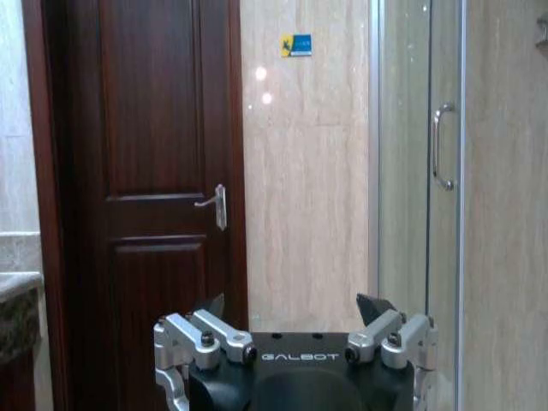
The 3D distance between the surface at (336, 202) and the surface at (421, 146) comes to four hundred ten millimetres.
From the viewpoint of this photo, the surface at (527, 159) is one thousand one hundred thirty millimetres away.
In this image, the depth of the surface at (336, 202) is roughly one thousand one hundred twenty-five millimetres.
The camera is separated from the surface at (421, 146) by seven hundred sixty-four millimetres.
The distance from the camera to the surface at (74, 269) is one thousand one hundred sixty-one millimetres.
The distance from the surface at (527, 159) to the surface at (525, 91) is two hundred nine millimetres.
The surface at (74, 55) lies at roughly one thousand one hundred sixty-seven millimetres from the camera.
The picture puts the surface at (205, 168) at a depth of one thousand two hundred millimetres.
